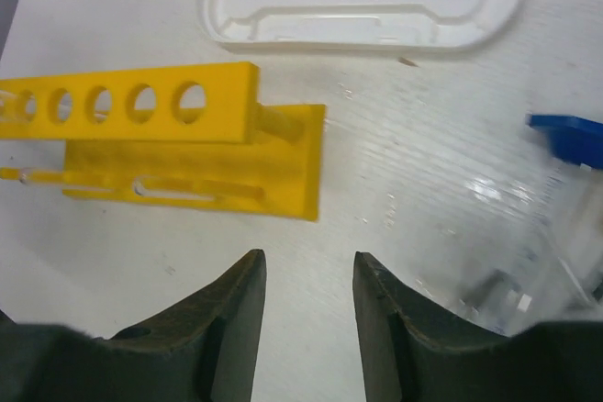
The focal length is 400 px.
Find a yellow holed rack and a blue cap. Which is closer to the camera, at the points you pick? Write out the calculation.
Yellow holed rack: at (226, 156), depth ≈ 28.2 cm
Blue cap: at (593, 144), depth ≈ 17.5 cm
Comparison: 17.5 < 28.2
Answer: blue cap
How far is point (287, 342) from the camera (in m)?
0.28
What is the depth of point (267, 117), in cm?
21.7
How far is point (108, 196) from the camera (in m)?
0.33
